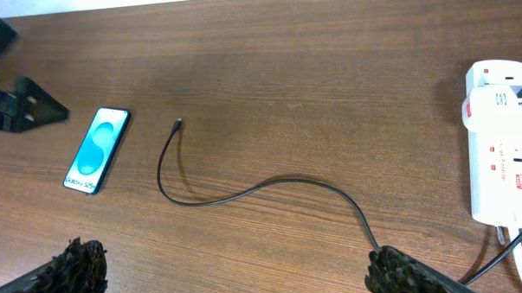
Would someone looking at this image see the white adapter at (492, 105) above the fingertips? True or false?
True
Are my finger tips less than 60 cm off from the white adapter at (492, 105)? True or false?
True
